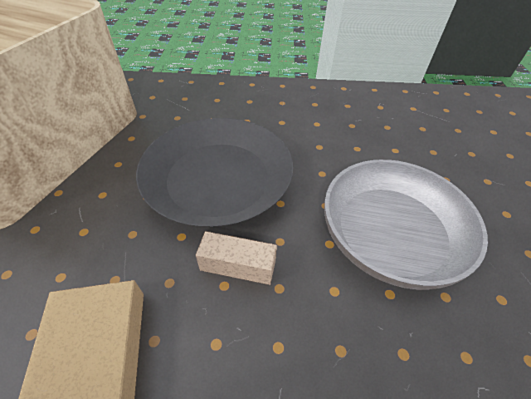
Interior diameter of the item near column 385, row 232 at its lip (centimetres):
12.4
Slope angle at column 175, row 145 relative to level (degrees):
39
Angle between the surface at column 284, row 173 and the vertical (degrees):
50
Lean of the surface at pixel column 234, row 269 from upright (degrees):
0
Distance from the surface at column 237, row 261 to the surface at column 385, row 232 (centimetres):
13.6
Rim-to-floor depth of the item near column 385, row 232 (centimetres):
2.3
